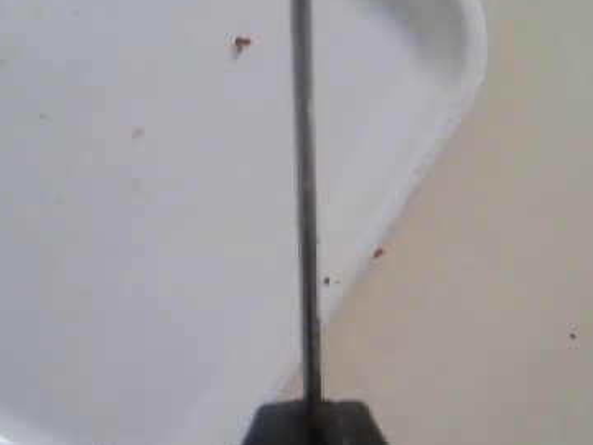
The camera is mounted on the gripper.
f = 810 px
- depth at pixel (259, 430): 10 cm
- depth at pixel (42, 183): 22 cm
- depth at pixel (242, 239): 24 cm
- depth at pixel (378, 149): 24 cm
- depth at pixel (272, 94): 23 cm
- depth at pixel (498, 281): 26 cm
